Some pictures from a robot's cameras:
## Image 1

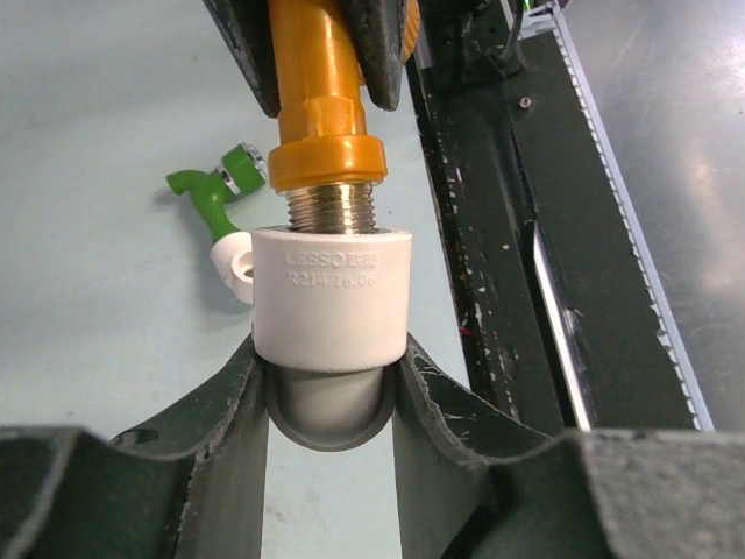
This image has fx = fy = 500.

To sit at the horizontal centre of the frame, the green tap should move right.
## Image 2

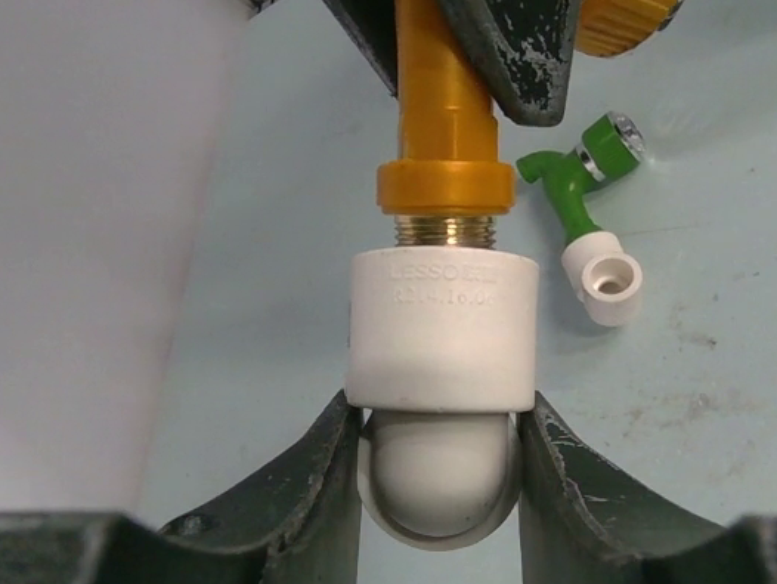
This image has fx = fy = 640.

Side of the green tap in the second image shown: right.
